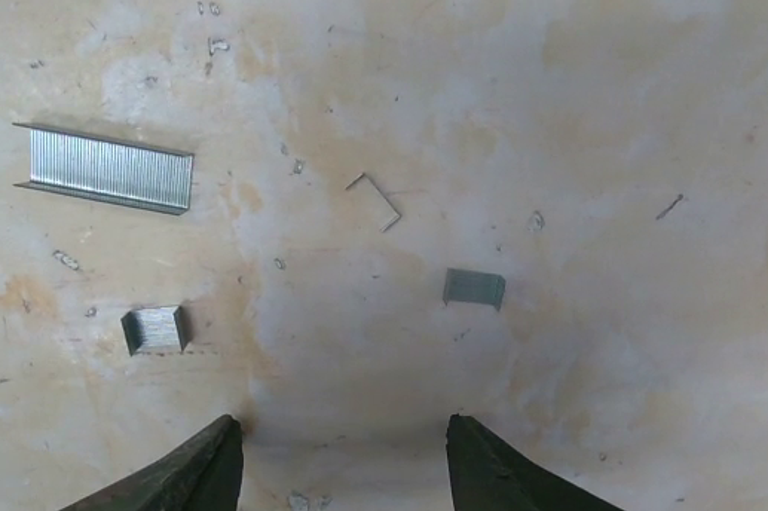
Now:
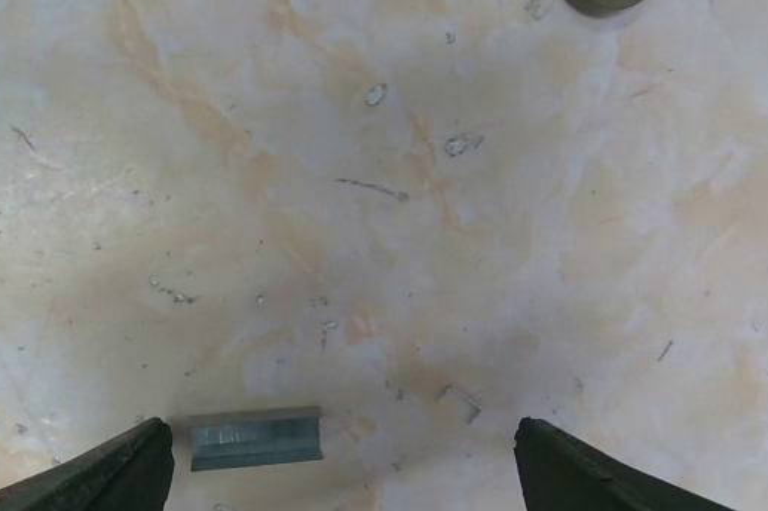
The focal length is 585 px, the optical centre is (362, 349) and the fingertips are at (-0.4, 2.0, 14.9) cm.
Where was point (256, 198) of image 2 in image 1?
out of view
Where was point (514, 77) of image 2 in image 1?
out of view
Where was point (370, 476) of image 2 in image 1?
[247, 268]
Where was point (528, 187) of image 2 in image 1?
out of view
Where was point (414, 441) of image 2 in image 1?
[308, 236]
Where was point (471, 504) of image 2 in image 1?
[369, 342]
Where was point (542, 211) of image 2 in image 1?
out of view
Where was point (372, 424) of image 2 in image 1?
[257, 198]
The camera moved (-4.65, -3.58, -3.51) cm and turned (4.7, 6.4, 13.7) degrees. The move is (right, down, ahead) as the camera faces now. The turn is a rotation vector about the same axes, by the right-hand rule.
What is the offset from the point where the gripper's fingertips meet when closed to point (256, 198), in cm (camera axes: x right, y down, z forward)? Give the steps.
Match in image 1: out of view, so can't triangulate
Depth ≈ 14.1 cm
Right of the camera = (x − centre x) × depth ÷ focal length = (256 − 362) × 14.1 ÷ 585 = -2.6 cm
Down from the camera = (y − centre y) × depth ÷ focal length = (198 − 349) × 14.1 ÷ 585 = -3.6 cm
Offset = (right, down, depth) − fingertips = (-2.6, -3.6, 14.1) − (-0.4, 2.0, 14.9) = (-2.2, -5.6, -0.8) cm
Between the fingers? no
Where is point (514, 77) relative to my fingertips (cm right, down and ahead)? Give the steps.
Match in image 1: out of view, so can't triangulate
Depth ≈ 14.6 cm
Right of the camera = (x − centre x) × depth ÷ focal length = (514 − 362) × 14.6 ÷ 585 = 3.8 cm
Down from the camera = (y − centre y) × depth ÷ focal length = (77 − 349) × 14.6 ÷ 585 = -6.8 cm
Offset = (right, down, depth) − fingertips = (3.8, -6.8, 14.6) − (-0.4, 2.0, 14.9) = (4.2, -8.8, -0.3) cm
Between the fingers? no
